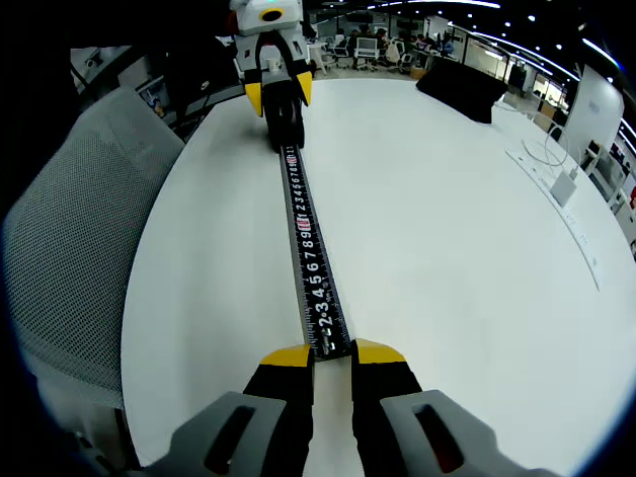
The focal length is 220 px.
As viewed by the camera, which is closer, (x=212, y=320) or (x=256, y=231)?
(x=212, y=320)

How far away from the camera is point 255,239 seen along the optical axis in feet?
0.586

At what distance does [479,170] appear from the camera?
0.221 m

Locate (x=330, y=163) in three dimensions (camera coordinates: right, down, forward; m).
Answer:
(0.014, -0.085, 0.234)

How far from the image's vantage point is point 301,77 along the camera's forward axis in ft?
0.716

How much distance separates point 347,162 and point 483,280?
0.185 metres

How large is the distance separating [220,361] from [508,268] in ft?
0.822

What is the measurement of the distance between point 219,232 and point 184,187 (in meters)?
0.116

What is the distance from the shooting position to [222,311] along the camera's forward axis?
142 mm

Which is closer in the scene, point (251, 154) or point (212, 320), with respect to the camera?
point (212, 320)

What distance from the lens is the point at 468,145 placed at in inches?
10.25

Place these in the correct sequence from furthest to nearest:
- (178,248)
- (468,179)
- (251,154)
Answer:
(251,154)
(468,179)
(178,248)

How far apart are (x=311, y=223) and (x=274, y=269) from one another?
0.047 meters

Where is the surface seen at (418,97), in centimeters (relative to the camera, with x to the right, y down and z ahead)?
(23.8, -34.3, 39.6)

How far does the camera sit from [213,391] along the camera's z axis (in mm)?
107

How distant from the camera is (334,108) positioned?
342mm

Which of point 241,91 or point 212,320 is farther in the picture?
point 241,91

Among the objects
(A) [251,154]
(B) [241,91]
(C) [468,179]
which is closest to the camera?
(C) [468,179]

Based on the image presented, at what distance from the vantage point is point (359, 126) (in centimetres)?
29.0

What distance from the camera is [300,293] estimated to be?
0.463 feet

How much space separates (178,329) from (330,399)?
0.125 metres

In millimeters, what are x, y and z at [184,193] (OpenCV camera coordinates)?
(-169, -57, 232)

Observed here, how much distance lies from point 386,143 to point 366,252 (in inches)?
6.91
